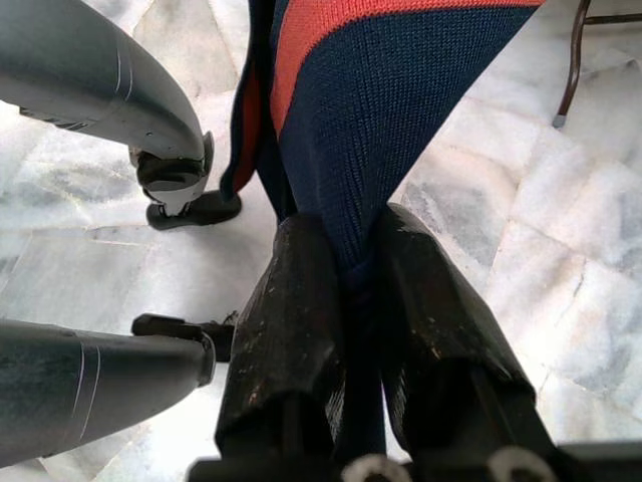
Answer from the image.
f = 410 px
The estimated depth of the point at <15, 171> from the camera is 80 cm.
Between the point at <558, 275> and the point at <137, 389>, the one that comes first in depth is the point at <137, 389>.
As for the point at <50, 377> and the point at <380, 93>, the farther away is the point at <50, 377>.
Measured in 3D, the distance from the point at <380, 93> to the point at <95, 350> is 30 cm.
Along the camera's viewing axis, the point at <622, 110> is 96 cm out.
